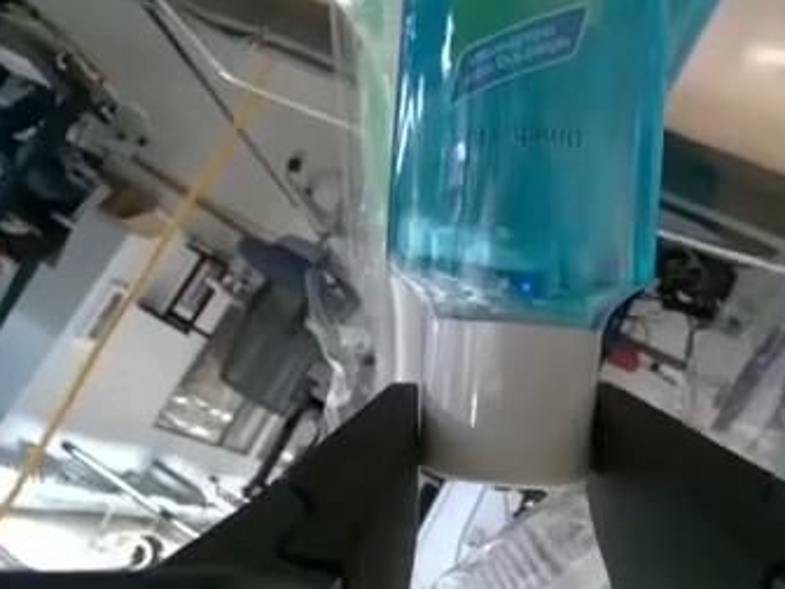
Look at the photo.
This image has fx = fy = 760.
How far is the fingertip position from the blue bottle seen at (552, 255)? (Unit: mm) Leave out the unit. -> 26
